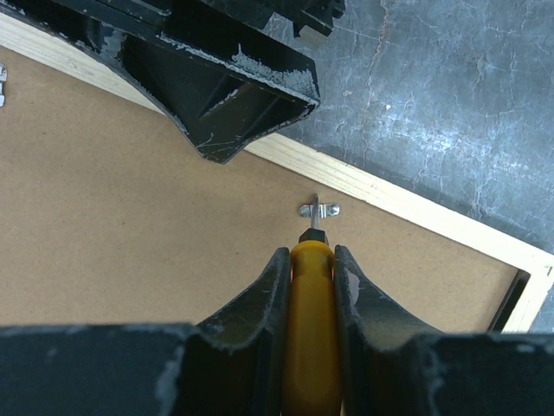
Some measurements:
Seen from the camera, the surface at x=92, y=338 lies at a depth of 3.6 cm.
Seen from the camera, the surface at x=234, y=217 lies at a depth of 21.5 cm.
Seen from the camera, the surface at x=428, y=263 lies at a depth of 21.0 cm.
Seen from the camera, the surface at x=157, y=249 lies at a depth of 22.2 cm.
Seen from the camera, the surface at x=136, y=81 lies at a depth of 12.8 cm.
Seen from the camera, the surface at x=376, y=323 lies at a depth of 7.5 cm.
